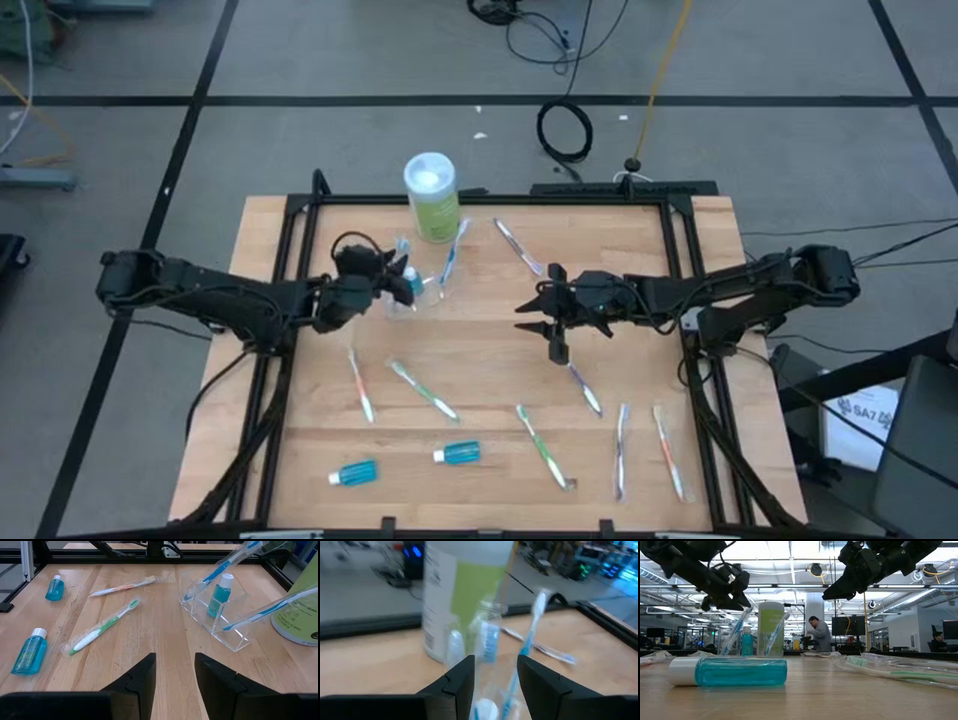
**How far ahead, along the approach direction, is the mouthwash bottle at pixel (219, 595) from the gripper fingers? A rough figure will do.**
22 cm

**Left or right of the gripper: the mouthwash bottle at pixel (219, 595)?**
right

